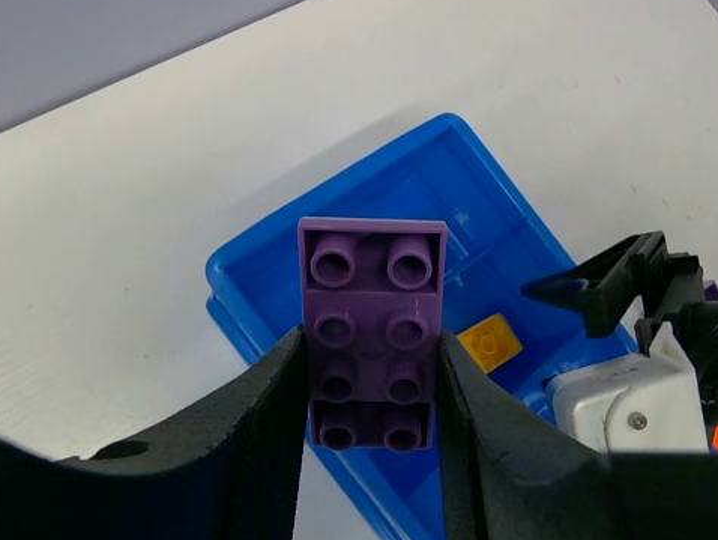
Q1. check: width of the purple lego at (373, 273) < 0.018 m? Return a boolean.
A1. False

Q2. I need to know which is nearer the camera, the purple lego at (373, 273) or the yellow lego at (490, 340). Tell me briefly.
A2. Looks like the purple lego.

